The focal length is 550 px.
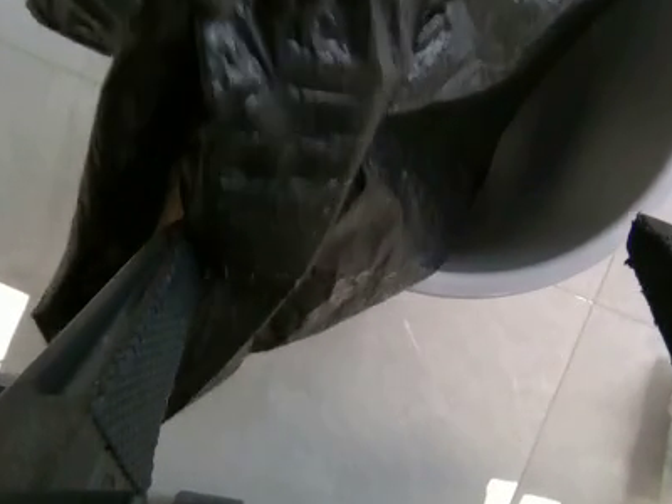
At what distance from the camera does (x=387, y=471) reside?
49.9 cm

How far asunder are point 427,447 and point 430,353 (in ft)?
0.286

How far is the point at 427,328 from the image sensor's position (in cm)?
50.4

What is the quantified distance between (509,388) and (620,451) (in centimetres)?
13.0

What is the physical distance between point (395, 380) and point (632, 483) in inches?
10.08

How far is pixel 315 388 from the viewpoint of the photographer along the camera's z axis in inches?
19.76

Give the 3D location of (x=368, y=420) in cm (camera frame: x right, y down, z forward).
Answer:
(3.2, 15.5, 50.1)

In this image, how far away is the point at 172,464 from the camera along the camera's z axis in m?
0.498

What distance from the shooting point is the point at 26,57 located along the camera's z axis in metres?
0.440

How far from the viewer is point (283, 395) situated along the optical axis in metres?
0.503

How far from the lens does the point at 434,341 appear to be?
19.87 inches

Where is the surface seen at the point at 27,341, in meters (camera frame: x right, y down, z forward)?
(-0.239, 0.070, 0.446)

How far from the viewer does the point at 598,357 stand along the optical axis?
51.1 centimetres

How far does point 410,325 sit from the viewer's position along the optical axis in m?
0.504

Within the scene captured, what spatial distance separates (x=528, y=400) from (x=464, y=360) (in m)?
0.074

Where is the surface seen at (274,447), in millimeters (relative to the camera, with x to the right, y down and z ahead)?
(-54, 177, 500)

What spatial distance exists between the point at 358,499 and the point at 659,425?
1.000ft

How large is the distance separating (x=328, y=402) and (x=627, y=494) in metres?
0.305
